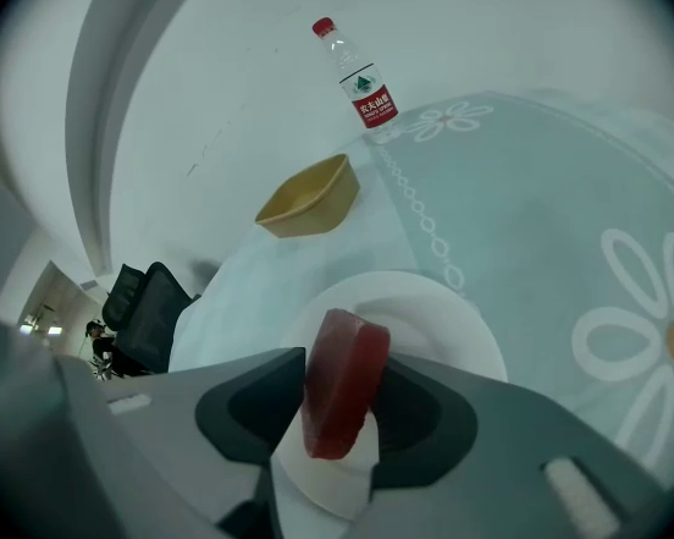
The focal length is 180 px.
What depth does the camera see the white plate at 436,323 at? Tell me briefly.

Depth: 9.8 centimeters.

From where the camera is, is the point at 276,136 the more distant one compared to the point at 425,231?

Yes.

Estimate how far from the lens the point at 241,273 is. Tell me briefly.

About 32.7 centimeters.

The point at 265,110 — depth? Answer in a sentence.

The point at 265,110 sits about 36.5 centimeters away.

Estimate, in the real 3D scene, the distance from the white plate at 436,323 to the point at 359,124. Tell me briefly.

approx 48.7 centimeters

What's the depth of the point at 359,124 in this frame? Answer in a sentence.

The depth is 38.5 centimeters.

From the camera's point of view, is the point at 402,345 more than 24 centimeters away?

No.

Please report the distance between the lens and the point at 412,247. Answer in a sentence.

I'd estimate 14.7 centimeters.

